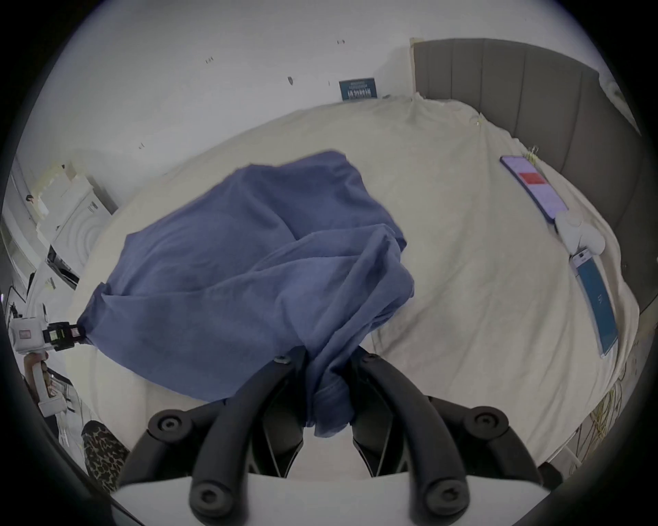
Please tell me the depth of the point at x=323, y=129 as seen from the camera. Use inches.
It's 17.1 inches away.
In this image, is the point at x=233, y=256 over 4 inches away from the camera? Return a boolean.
true
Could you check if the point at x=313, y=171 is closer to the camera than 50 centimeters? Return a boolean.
true
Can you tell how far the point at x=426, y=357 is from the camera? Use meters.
0.130 meters, roughly.
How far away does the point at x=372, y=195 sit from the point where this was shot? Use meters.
I'd estimate 0.238 meters.
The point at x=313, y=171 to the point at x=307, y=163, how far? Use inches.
0.8 inches or so.
